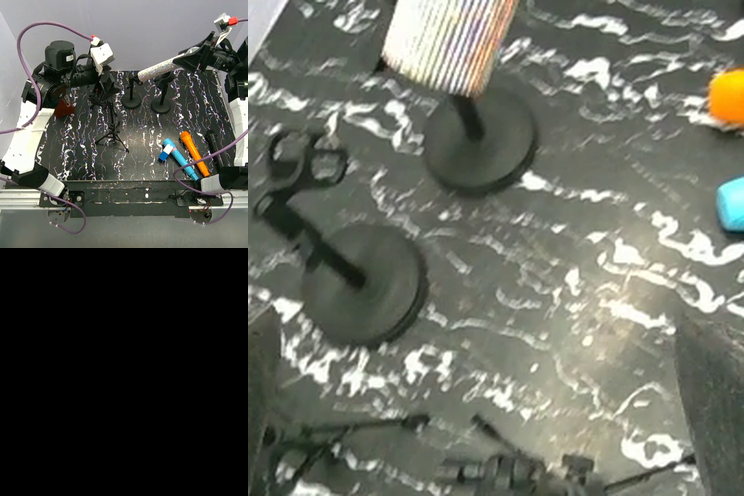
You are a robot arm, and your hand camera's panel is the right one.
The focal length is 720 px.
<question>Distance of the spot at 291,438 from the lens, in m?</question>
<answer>approx. 0.512 meters</answer>
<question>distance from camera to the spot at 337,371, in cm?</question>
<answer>approx. 62.1 centimeters</answer>
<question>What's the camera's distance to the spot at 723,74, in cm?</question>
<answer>approx. 65.5 centimeters</answer>
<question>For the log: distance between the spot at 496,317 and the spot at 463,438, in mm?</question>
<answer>approx. 103 millimeters</answer>
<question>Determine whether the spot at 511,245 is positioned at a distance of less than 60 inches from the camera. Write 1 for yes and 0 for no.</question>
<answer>1</answer>
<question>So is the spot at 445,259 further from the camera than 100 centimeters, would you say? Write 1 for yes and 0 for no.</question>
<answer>0</answer>
